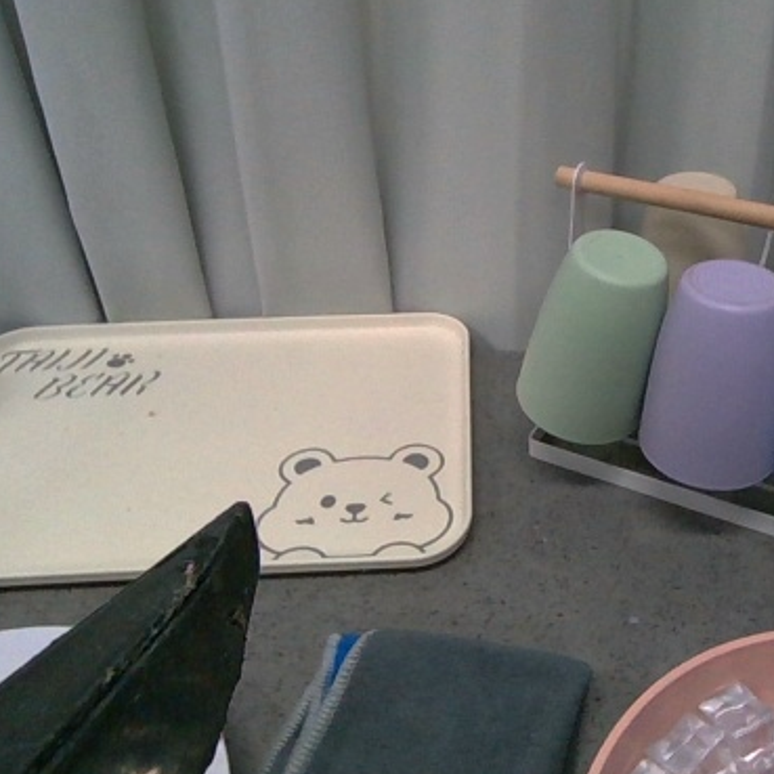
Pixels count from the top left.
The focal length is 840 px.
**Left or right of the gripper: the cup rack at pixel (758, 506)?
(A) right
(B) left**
(A) right

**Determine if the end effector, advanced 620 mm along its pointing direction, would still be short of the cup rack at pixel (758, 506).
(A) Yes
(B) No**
(B) No

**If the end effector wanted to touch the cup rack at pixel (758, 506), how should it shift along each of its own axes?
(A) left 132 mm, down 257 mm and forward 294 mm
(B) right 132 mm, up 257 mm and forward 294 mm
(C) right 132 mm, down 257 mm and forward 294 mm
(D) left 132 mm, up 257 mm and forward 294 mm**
(C) right 132 mm, down 257 mm and forward 294 mm

